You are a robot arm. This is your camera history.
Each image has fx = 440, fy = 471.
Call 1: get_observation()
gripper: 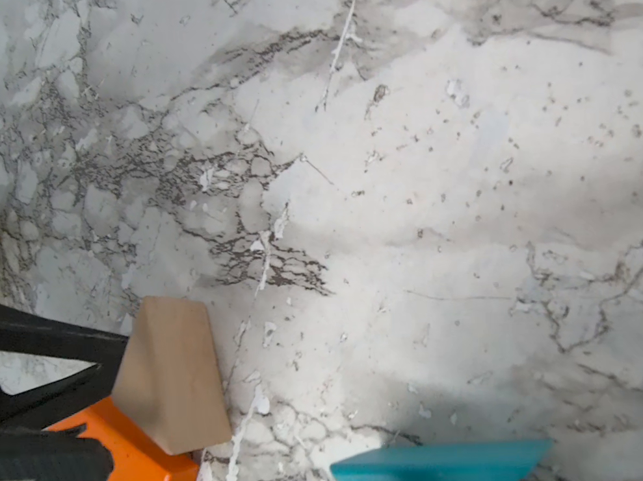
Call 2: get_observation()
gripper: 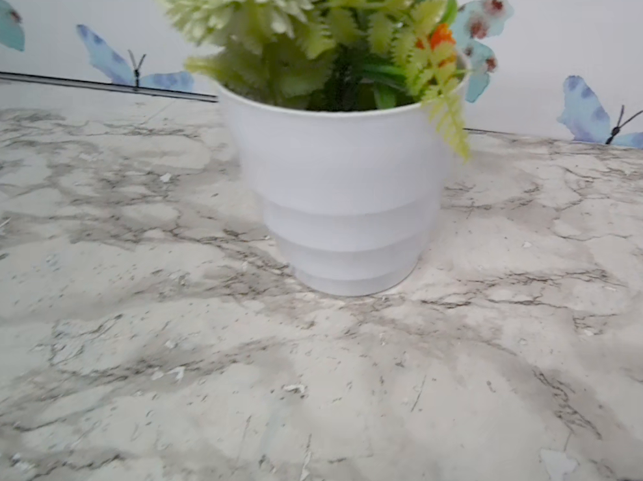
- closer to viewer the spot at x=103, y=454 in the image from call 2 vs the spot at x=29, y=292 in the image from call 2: spot at x=103, y=454 in the image from call 2
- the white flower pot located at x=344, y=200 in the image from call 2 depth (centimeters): 20.4
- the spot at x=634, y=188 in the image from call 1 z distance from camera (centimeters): 11.0
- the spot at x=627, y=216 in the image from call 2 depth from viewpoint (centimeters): 30.1
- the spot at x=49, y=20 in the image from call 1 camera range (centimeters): 33.6
